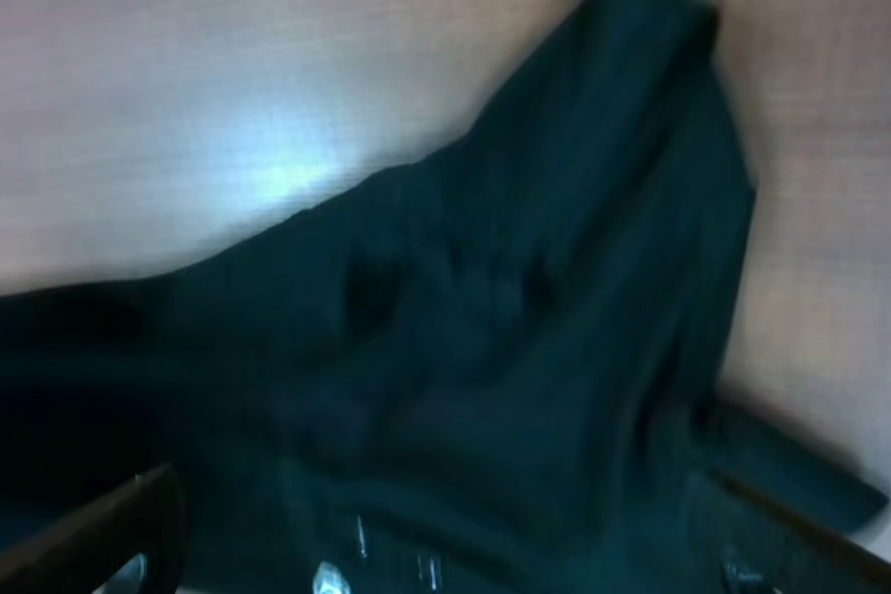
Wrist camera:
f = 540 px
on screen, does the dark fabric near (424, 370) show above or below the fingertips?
In the shot, the dark fabric near (424, 370) is above the fingertips.

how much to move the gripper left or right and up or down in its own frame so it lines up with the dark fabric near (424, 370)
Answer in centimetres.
It's 1.2 cm left and 7.8 cm down in the gripper's frame.

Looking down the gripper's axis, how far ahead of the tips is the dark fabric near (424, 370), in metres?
I'd say 0.162 m.

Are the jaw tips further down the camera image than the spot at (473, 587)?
No.

